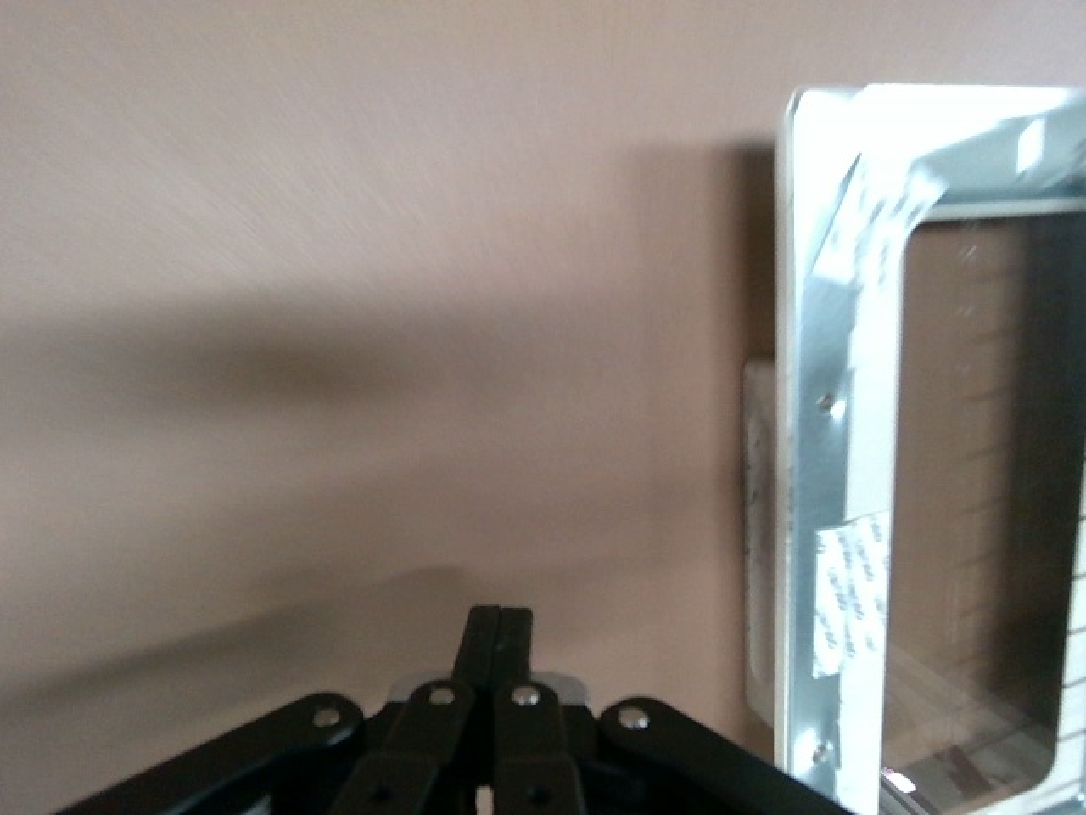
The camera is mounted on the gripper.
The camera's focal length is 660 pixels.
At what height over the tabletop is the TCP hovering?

5 centimetres

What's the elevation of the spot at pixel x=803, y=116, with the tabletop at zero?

4 centimetres

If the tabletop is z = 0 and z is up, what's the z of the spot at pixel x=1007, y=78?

0 centimetres

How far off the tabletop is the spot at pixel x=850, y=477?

3 centimetres

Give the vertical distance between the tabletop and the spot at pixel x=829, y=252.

4 centimetres

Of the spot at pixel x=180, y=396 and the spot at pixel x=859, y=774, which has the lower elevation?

the spot at pixel x=180, y=396

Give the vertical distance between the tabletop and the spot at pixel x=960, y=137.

4 centimetres

